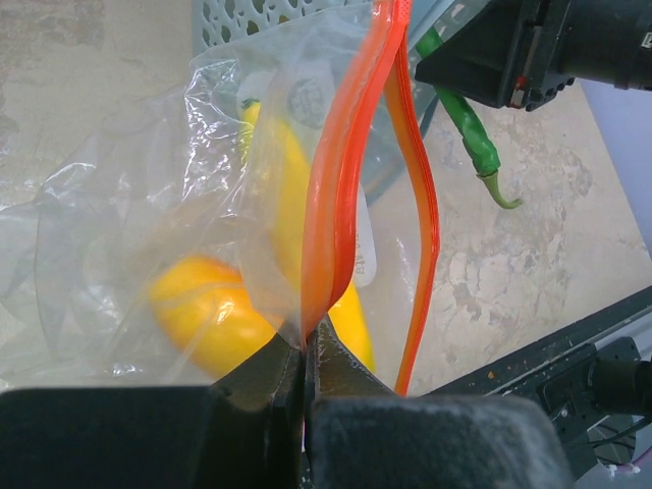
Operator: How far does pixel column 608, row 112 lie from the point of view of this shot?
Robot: 27 in
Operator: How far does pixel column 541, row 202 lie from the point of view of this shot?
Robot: 22 in
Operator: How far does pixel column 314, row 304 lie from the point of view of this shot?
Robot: 4 in
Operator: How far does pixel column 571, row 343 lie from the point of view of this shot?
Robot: 20 in
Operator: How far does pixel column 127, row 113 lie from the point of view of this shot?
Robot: 14 in
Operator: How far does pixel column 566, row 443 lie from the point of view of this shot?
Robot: 18 in
